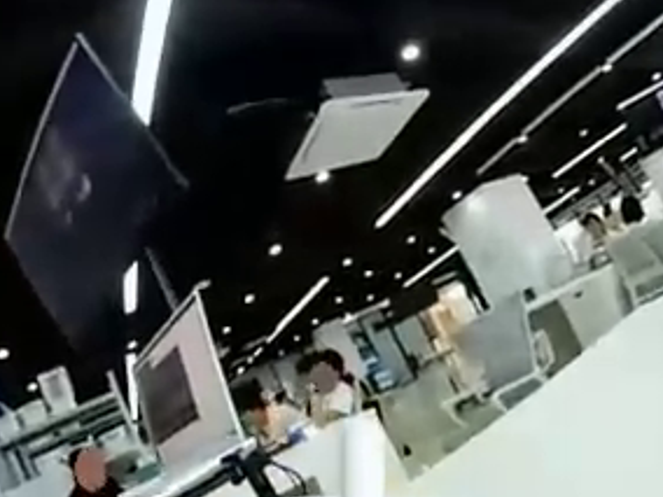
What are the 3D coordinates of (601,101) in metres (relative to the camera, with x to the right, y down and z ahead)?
(3.205, -1.929, 5.193)

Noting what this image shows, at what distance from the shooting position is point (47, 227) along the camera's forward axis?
87.6cm

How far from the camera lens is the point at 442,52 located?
3523 mm

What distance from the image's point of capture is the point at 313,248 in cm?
548.2

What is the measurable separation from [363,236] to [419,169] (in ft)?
3.524

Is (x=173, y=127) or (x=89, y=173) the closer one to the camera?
(x=89, y=173)

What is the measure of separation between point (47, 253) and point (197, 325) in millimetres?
440

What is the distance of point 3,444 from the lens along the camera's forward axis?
3687mm

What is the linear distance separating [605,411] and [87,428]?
507.1 centimetres

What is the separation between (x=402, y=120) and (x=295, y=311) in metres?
2.689

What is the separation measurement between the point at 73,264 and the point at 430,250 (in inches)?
206.81

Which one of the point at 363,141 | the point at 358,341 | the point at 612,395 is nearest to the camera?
the point at 612,395

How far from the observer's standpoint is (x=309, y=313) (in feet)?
17.919

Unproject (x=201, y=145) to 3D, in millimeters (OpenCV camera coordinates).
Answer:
(-909, -745, 3361)

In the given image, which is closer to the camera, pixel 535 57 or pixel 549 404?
pixel 549 404

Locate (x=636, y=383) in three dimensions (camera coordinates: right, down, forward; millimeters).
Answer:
(353, 144, 476)

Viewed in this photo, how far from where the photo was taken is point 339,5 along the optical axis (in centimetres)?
272.1

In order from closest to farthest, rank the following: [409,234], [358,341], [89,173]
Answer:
1. [89,173]
2. [358,341]
3. [409,234]

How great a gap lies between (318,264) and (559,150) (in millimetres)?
3168

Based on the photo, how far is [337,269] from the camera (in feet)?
18.001

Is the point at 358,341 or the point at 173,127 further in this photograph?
the point at 358,341

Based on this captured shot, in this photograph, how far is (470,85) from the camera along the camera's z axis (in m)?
4.088

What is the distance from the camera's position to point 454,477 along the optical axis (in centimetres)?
51.9
